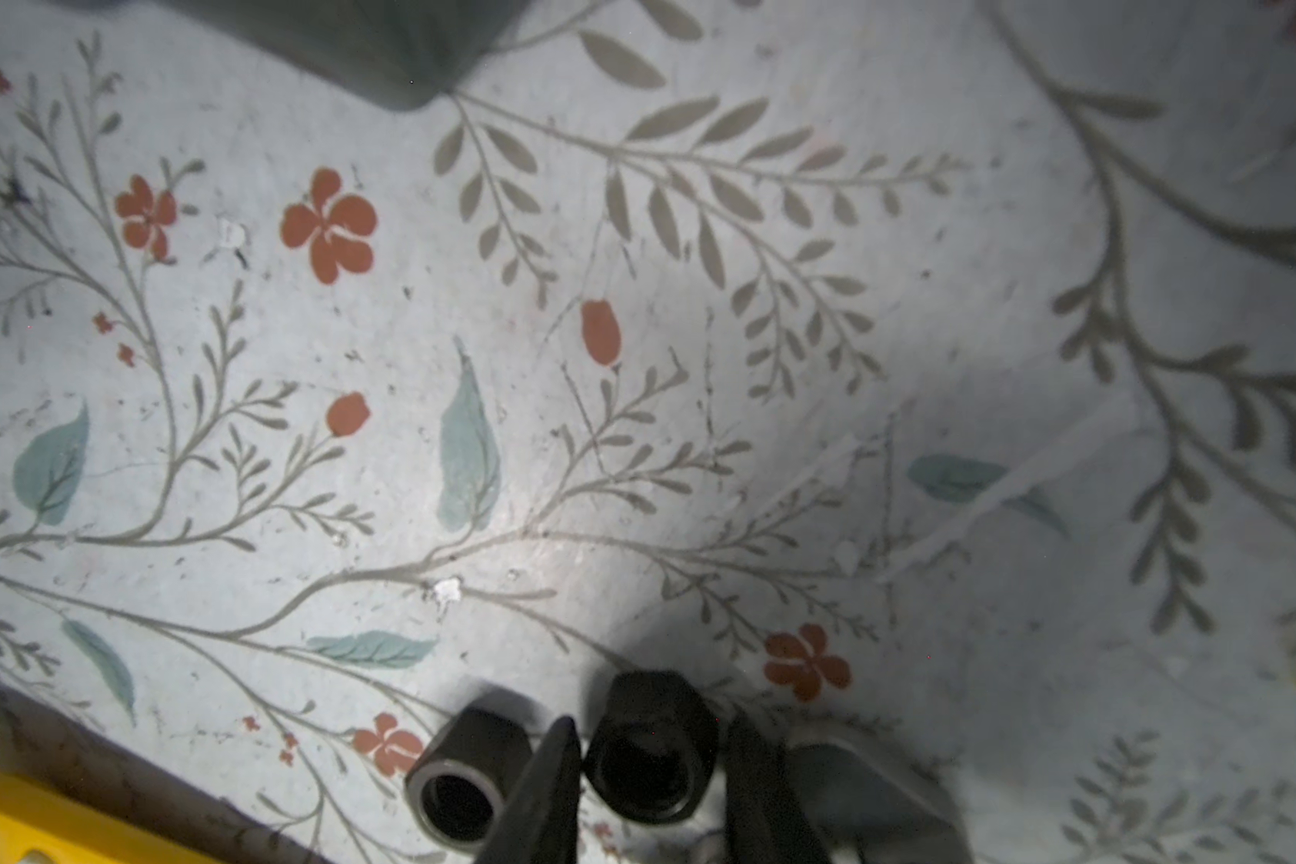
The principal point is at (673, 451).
Give the yellow calculator's coordinates in the camera frame, in m, with axes x right, y up, z backward. Answer: (-0.134, -0.085, -0.113)
Assuming the axes x right, y up, z backward, what is the location of the black hex nut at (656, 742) in m relative to the camera? Answer: (0.001, -0.049, -0.092)
